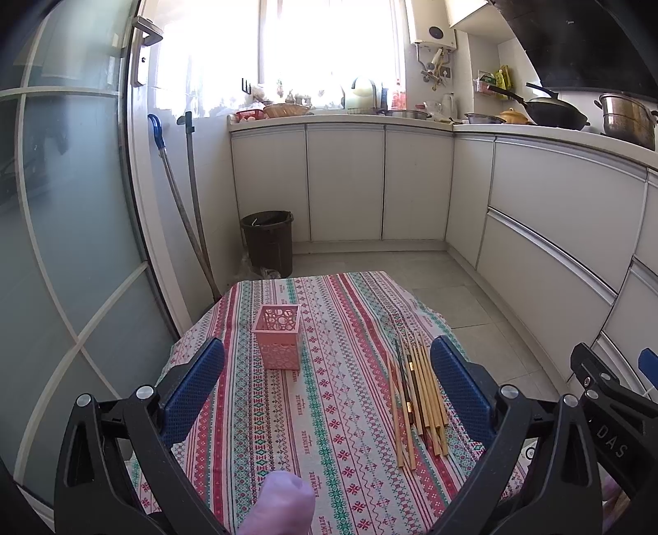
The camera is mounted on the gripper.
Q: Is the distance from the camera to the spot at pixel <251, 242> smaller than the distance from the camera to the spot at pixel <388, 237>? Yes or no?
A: Yes.
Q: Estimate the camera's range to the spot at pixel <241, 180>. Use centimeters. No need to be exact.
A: 124
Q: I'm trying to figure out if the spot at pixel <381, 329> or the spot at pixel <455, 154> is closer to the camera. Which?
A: spot at pixel <381, 329>
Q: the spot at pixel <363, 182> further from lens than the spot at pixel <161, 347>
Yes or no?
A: Yes.
